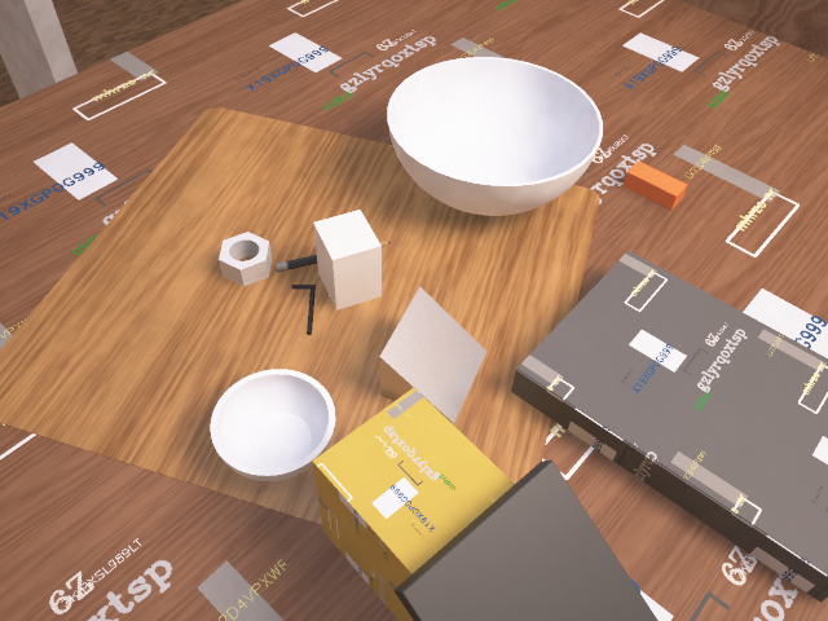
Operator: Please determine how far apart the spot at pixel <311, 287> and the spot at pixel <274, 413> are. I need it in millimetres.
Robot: about 123 mm
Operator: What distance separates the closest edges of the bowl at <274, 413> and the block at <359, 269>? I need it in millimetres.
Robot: about 86 mm
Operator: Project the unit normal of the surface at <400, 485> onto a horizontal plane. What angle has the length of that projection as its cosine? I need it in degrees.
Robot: about 90 degrees
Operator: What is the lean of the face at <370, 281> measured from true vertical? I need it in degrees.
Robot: about 0 degrees
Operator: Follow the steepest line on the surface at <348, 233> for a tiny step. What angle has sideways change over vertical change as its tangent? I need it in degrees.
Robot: about 90 degrees
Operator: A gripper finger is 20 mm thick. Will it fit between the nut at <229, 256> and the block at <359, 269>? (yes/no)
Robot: yes
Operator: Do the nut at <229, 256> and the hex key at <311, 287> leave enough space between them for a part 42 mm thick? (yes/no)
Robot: no
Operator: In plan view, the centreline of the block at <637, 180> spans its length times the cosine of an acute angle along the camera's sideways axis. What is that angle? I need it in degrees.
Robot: about 40 degrees
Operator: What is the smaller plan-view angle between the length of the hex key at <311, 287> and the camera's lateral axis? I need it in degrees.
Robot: about 88 degrees
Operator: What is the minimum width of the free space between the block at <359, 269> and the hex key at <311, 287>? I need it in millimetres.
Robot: about 7 mm
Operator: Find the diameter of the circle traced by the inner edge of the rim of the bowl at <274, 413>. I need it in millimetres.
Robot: about 74 mm
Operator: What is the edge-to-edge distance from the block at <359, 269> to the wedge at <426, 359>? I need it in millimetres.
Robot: about 44 mm
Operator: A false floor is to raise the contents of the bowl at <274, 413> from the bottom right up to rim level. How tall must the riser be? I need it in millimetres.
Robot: about 28 mm
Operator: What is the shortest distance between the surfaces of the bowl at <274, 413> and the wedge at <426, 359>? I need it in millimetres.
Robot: about 40 mm
